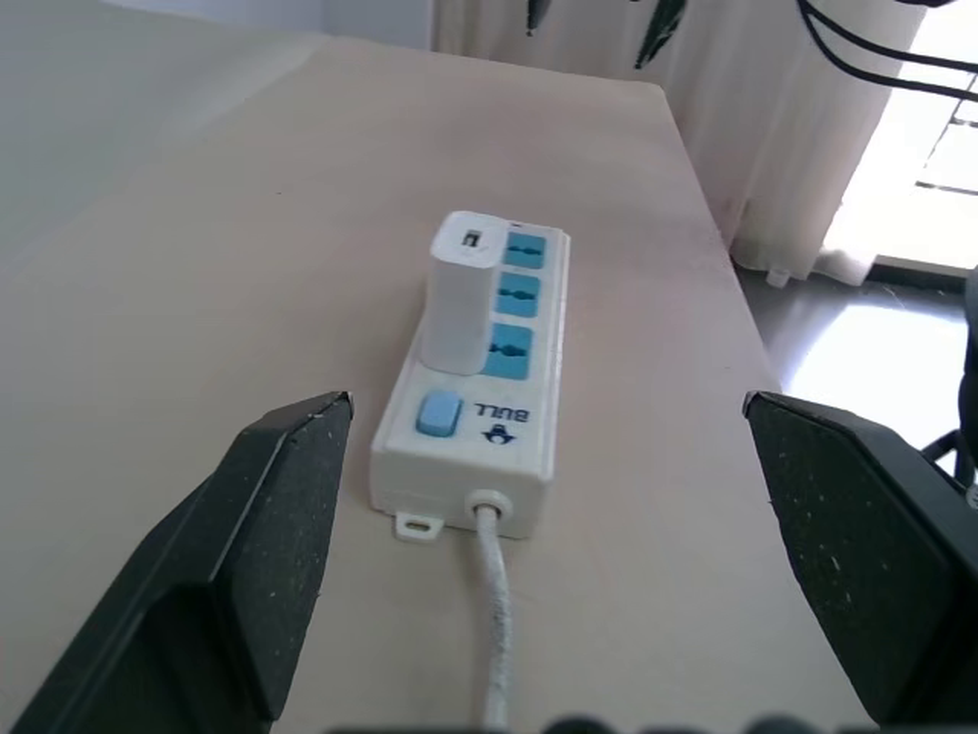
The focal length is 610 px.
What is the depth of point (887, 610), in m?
0.067
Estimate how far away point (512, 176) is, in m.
0.474
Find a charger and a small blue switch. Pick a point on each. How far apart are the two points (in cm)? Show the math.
Charger: pixel (463, 292), depth: about 20.1 cm
Small blue switch: pixel (437, 415), depth: about 20.2 cm
Difference in the image plane: about 4.2 cm
Depth difference = 20.2 - 20.1 = 0.1 cm
Distance = sqrt(difference in the image plane^2 + depth difference^2) = sqrt(4.2^2 + 0.1^2) = 4.2 cm
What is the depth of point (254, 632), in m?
0.064
